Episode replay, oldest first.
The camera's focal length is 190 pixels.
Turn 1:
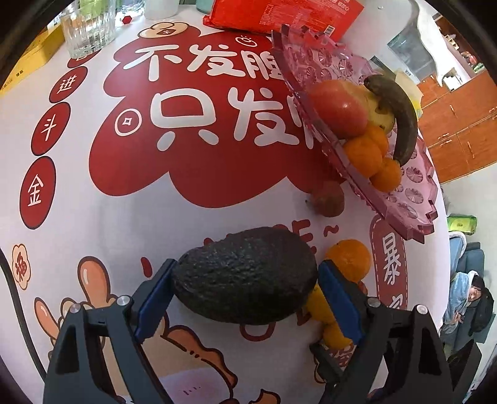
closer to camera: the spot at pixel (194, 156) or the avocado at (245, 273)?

the avocado at (245, 273)

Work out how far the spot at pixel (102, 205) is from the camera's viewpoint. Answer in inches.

4.2 inches

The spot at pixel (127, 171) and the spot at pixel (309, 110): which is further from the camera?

the spot at pixel (127, 171)

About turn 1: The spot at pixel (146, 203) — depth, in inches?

4.7 inches

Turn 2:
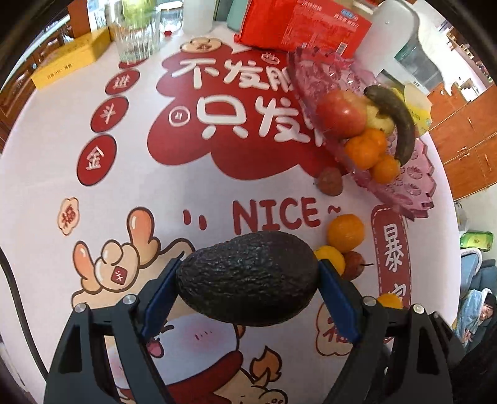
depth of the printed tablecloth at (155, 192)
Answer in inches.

6.4 inches

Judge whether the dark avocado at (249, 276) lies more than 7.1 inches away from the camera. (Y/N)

N

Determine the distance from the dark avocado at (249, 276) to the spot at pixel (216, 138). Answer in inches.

6.0 inches

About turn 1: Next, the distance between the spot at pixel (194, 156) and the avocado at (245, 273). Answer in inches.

3.9 inches

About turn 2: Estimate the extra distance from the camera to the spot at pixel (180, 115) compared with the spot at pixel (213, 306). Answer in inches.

4.2 inches

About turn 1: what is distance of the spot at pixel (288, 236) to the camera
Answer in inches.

3.9 inches

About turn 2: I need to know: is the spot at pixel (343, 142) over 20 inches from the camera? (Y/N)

N

